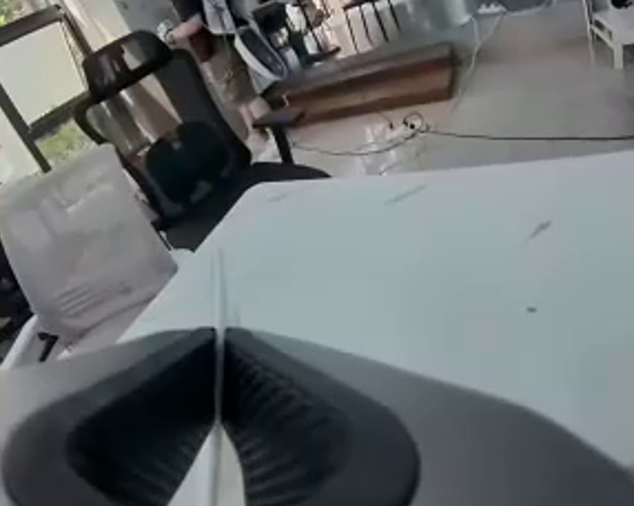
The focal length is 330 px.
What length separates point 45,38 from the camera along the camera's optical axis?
5.792 ft

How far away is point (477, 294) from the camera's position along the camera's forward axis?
0.256 metres

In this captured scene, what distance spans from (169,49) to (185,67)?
0.091m

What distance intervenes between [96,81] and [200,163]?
491 mm

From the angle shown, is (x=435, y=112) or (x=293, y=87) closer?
(x=435, y=112)

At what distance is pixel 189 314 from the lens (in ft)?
1.124

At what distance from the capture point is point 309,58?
3.374 meters

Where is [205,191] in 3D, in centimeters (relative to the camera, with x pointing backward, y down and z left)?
(-123.4, -22.9, 42.9)

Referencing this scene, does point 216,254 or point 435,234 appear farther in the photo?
point 216,254

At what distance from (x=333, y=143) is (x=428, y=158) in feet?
2.470

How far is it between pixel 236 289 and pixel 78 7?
2996 mm

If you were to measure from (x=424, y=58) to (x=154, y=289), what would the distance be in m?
2.318

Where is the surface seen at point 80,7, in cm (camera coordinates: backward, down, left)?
(-174.1, -191.6, 182.6)

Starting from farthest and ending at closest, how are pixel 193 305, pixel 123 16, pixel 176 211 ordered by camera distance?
pixel 123 16 > pixel 176 211 > pixel 193 305

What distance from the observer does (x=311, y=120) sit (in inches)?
102.49

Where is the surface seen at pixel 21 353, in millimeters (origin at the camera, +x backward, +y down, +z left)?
(-671, 316, 734)

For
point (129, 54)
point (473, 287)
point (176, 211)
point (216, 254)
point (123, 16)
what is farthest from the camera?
point (123, 16)

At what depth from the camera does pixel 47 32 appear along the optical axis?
1.765 meters

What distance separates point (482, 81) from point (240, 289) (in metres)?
2.370

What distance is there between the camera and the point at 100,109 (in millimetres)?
918

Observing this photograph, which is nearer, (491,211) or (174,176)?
(491,211)

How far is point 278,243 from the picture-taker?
38.3 centimetres

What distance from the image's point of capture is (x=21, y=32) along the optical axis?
1.564 m
